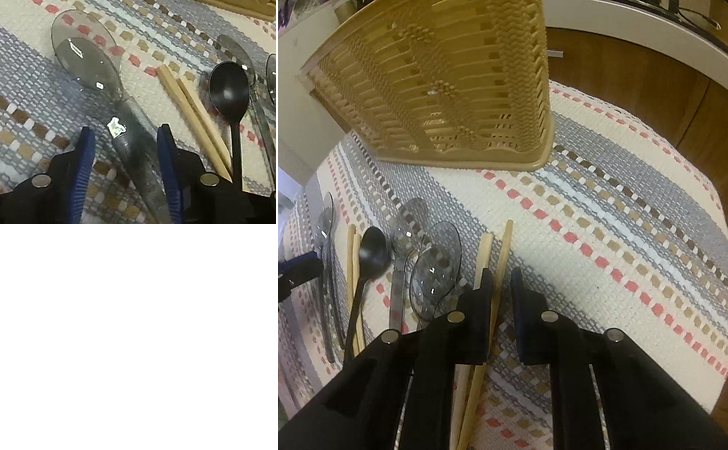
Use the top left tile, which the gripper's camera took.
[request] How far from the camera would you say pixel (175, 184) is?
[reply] about 84 mm
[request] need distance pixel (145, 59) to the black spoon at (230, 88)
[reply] about 61 mm
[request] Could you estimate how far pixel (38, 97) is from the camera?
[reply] about 129 mm
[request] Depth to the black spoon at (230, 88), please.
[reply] about 161 mm
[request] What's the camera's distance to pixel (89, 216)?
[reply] about 121 mm
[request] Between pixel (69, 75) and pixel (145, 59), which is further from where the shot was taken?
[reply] pixel (145, 59)
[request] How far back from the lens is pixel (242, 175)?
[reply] about 155 mm
